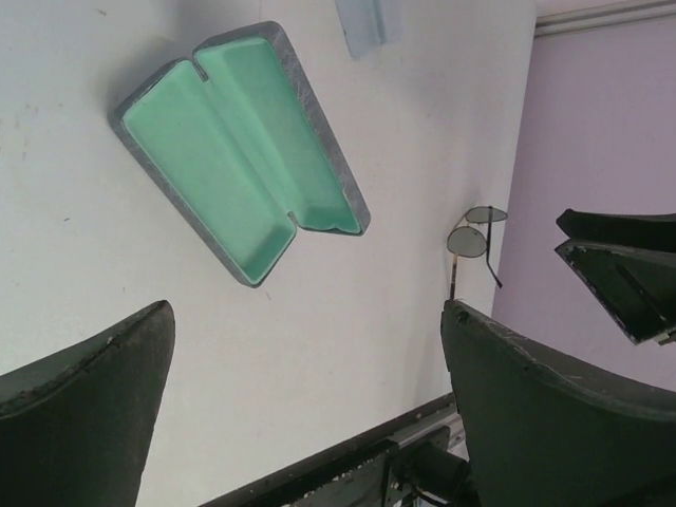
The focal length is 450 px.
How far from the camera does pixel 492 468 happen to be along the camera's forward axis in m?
0.11

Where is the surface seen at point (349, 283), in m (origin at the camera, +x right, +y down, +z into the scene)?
(0.011, 0.032, 0.481)

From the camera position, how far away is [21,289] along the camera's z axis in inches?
9.18

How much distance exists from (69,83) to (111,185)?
59mm

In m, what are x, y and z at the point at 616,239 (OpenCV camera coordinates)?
(0.217, -0.011, 0.367)

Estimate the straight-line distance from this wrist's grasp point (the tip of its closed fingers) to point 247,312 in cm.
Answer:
23.2

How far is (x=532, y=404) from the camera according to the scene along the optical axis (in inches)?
3.52

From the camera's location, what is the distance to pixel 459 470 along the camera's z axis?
2.052 feet

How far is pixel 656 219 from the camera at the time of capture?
0.36 m

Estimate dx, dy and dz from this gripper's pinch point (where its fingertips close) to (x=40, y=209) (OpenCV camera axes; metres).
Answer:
(-0.151, -0.042, 0.087)

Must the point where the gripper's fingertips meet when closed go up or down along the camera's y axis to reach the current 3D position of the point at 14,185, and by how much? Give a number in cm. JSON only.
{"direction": "up", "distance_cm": 5.4}

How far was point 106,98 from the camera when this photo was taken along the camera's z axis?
0.26 metres

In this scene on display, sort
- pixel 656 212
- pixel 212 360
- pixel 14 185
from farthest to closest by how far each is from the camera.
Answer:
pixel 656 212, pixel 212 360, pixel 14 185

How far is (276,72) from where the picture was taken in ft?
0.84

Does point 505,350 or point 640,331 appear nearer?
point 505,350

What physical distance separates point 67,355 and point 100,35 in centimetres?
22.7

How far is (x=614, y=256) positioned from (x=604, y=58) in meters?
0.70

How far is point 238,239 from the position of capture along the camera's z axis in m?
0.35

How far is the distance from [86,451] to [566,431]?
9.0 centimetres

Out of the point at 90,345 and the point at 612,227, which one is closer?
the point at 90,345

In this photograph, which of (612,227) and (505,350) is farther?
(612,227)

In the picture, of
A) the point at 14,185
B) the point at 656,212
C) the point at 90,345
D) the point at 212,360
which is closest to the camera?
the point at 90,345

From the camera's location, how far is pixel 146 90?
26.0 cm

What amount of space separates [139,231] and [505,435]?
251 mm

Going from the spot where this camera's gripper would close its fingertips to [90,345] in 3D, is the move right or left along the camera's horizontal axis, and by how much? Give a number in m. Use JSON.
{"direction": "left", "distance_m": 0.046}

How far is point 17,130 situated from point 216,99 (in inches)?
4.79

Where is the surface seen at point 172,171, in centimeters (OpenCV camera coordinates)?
(-11.0, -5.4, 29.6)
